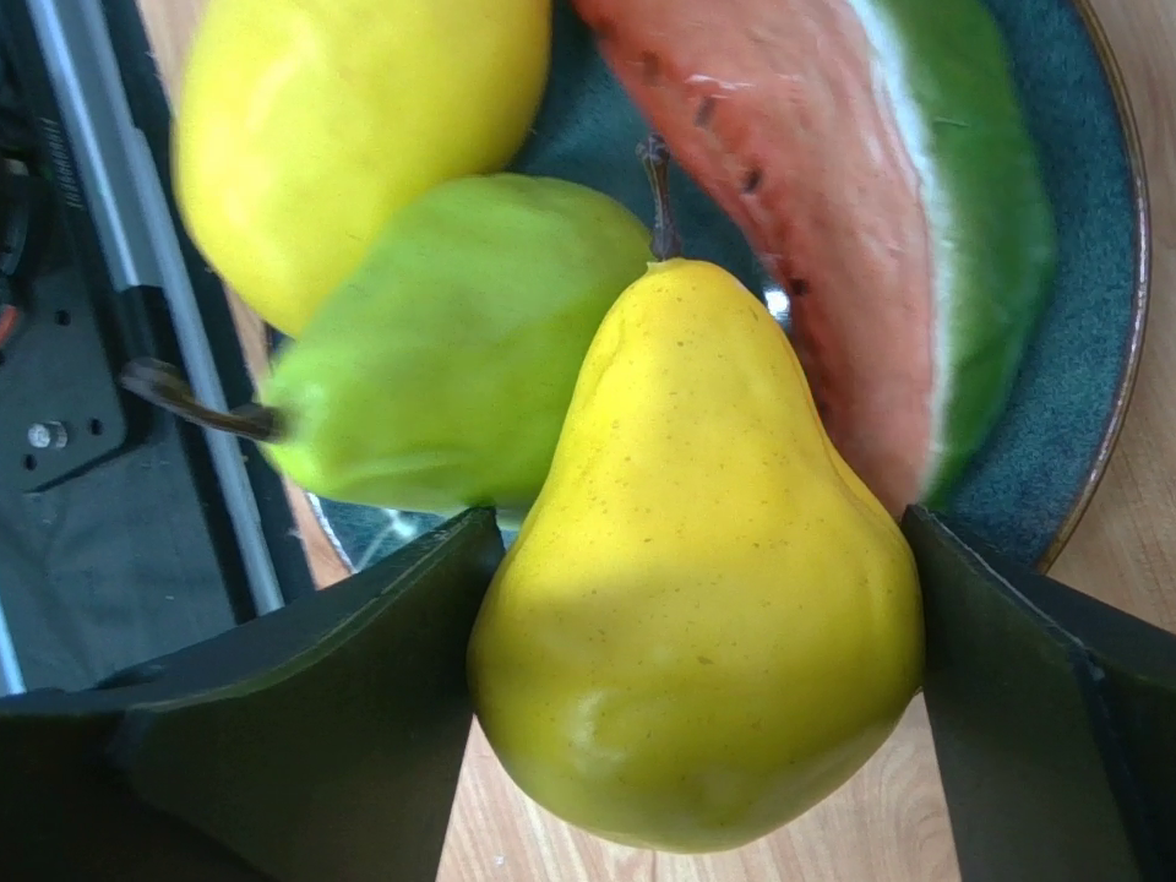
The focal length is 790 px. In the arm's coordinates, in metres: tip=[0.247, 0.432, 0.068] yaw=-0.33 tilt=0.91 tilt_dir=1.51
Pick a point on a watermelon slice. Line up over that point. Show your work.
Watermelon slice: pixel (847, 239)
Going straight down, the gripper lands at: (696, 529)
Error right in the picture: about 0.030 m
Error up in the picture: about 0.051 m
Picture right, in the arm's axes = (cos(yaw), sin(yaw)) = (cos(-0.33), sin(-0.33)) = (0.946, -0.324)
Picture up, in the arm's axes = (-sin(yaw), cos(yaw)) = (0.324, 0.946)
Move = error right * picture right + error up * picture up = 0.030 * (0.946, -0.324) + 0.051 * (0.324, 0.946) = (0.045, 0.039) m
Target = tip + move = (0.247, 0.432) + (0.045, 0.039) = (0.292, 0.471) m
Distance to move = sqrt(0.045^2 + 0.039^2) = 0.060 m
Lined up before moving (within 0.02 m)? 0.060 >= 0.02, so no
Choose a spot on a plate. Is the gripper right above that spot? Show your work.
Plate: pixel (1103, 314)
Going straight down, the gripper lands at: (696, 529)
Error right in the picture: about 0.072 m
Error up in the picture: about 0.039 m
Picture right, in the arm's axes = (cos(yaw), sin(yaw)) = (cos(-0.33), sin(-0.33)) = (0.946, -0.324)
Picture up, in the arm's axes = (-sin(yaw), cos(yaw)) = (0.324, 0.946)
Move = error right * picture right + error up * picture up = 0.072 * (0.946, -0.324) + 0.039 * (0.324, 0.946) = (0.081, 0.014) m
Target = tip + move = (0.247, 0.432) + (0.081, 0.014) = (0.328, 0.446) m
Distance to move = sqrt(0.081^2 + 0.014^2) = 0.082 m
Lined up (within 0.02 m)? 0.082 >= 0.02, so no
